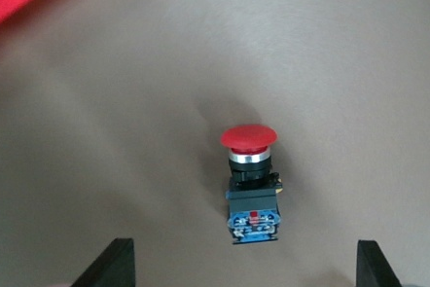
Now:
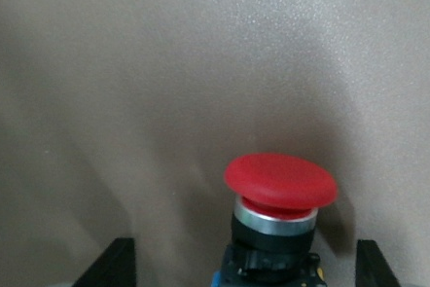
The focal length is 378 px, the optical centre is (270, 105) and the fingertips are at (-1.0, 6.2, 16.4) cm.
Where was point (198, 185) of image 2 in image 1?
[206, 149]
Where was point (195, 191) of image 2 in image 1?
[205, 153]
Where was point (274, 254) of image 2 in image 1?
[252, 172]
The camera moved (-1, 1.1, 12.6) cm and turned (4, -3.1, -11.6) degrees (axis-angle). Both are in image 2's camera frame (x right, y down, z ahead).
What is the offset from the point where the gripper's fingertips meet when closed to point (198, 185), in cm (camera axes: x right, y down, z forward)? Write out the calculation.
Match in image 1: (206, 149)
Lens distortion: small
Without the rotation = (206, 149) rotated by (-4, 3.1, 11.6) degrees = (216, 164)
Parallax in y = 164 - 185 = -21 px
Pixels from centre = 164 - 105 = 59 px
Depth = (focal length × move down - pixels from centre × move ahead) / parallax = (378 × 1.1 - 59 × 12.6) / (-21) = (415.8 - 743.4) / (-21) = -327.6 / (-21) = 15.6 cm
Right of the camera = (x - centre x) × depth / focal length = (198 - 270) × 15.6 / 378 = -3.0 cm
Down from the camera = (y - centre y) × depth / focal length = (185 - 105) × 15.6 / 378 = 3.3 cm
Offset = (right, down, depth) - fingertips = (-3.0, 3.3, 15.6) - (-1.0, 6.2, 16.4) = (-2.0, -2.9, -0.8) cm
Between the fingers? no
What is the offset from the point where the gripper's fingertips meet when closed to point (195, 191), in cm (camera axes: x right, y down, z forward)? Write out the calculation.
Match in image 1: (205, 153)
Lens distortion: small, but the shift is too small to rely on once the turn is undone
Depth ≈ 14.8 cm
Right of the camera = (x - centre x) × depth / focal length = (195 - 270) × 14.8 / 378 = -2.9 cm
Down from the camera = (y - centre y) × depth / focal length = (191 - 105) × 14.8 / 378 = 3.4 cm
Offset = (right, down, depth) - fingertips = (-2.9, 3.4, 14.8) - (-1.0, 6.2, 16.4) = (-1.9, -2.8, -1.6) cm
Between the fingers? no
